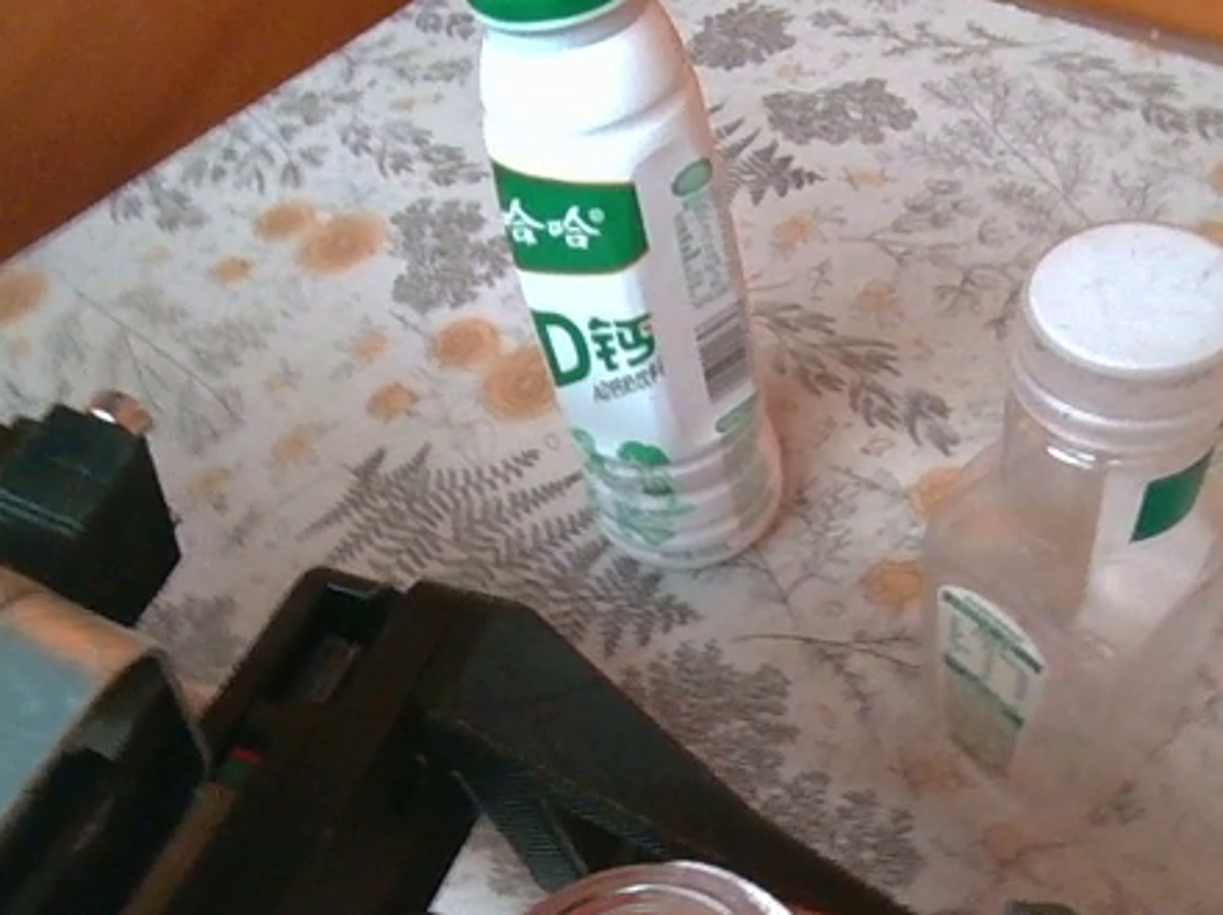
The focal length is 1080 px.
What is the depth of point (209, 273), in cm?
50.7
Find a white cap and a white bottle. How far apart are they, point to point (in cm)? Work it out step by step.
White cap: at (1138, 320), depth ≈ 18.0 cm
White bottle: at (597, 126), depth ≈ 23.7 cm
Difference in the image plane ≈ 11.2 cm
Depth difference = 23.7 - 18.0 = 5.7 cm
Straight-line distance = sqrt(difference in the image plane^2 + depth difference^2) = sqrt(11.2^2 + 5.7^2) = 12.6 cm
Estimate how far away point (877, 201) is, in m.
0.461
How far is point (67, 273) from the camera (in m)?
0.526
